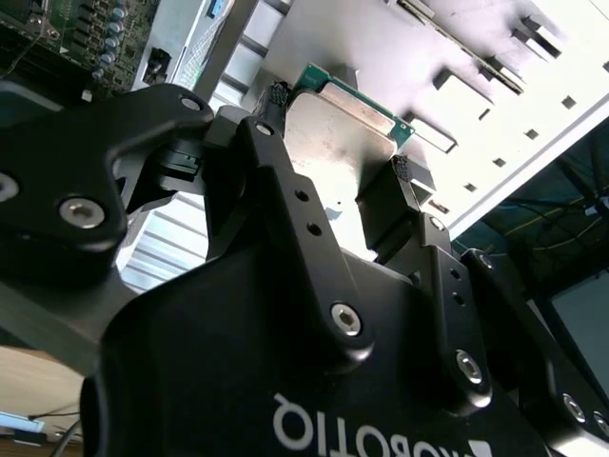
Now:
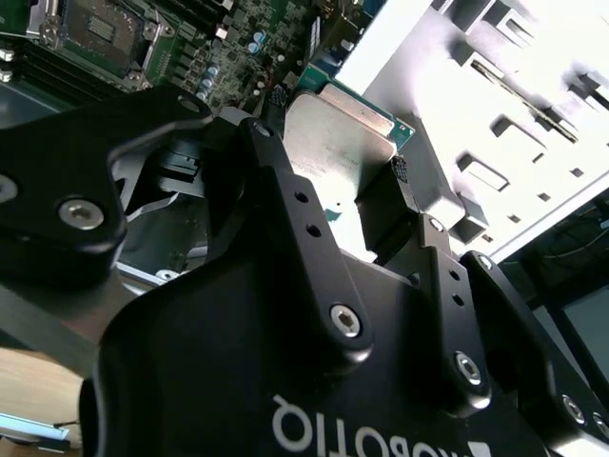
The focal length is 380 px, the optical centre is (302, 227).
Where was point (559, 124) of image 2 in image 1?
[501, 72]
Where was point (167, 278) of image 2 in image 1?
hidden
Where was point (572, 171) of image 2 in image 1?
[526, 133]
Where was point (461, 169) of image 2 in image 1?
hidden
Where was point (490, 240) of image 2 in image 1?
[446, 211]
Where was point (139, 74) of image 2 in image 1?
[40, 17]
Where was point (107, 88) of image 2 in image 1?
[8, 33]
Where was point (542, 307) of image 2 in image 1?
[531, 300]
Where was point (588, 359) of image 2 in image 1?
[575, 351]
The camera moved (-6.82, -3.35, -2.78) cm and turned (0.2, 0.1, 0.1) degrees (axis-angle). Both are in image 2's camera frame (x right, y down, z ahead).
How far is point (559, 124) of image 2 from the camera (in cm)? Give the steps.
Same point in image 1: (501, 72)
Lens distortion: small
With the camera's turn undone = (501, 72) rotated by (-0.2, -0.1, -0.1) degrees = (500, 73)
Disparity in x = 500 - 559 = -59 px
Pixels from centre = 500 - 302 = 198 px
Depth = (focal length · move right - pixels from centre · move ahead) / disparity = (380 · (-6.82) - 198 · (-2.78)) / (-59) = (-2591.6 - (-550.44)) / (-59) = -2041.16 / (-59) = 34.6 cm
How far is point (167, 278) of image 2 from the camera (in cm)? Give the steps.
Same point in image 1: hidden, so can't triangulate
Estimated depth ≈ 28.7 cm
